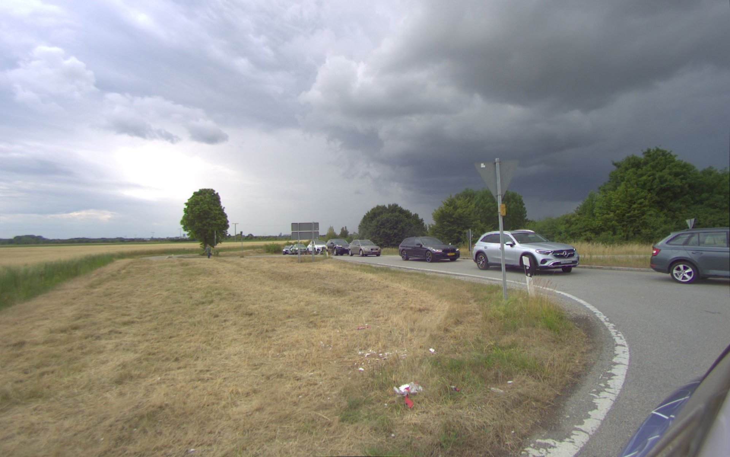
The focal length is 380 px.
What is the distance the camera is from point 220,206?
185 ft

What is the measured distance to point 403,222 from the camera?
59.8 metres

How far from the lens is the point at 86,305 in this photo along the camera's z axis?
9.64 m

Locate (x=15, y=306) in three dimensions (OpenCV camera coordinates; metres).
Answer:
(-8.87, 2.03, 9.70)

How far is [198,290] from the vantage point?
12620 millimetres

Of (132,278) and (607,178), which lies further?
(607,178)

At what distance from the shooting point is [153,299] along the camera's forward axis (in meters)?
10.8

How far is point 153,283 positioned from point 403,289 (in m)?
9.49

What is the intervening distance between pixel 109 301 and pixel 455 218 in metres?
37.6

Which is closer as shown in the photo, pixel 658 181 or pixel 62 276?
pixel 62 276

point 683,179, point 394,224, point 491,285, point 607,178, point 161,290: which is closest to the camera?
point 491,285

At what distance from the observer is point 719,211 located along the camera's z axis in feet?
112

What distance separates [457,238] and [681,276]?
1306 inches

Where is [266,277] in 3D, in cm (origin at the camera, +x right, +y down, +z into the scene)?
(-405, 223, 1640)

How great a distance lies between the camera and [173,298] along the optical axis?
10608 millimetres

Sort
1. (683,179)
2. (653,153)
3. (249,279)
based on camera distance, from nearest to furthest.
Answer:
(249,279) < (683,179) < (653,153)

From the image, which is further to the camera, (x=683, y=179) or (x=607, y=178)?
(x=607, y=178)

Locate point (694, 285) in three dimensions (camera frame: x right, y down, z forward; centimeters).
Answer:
(849, 149, 960)

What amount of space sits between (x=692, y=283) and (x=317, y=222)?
2253cm

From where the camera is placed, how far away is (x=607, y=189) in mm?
41430

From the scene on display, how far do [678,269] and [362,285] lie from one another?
900 cm

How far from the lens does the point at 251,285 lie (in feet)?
45.4

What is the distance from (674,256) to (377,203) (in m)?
62.4
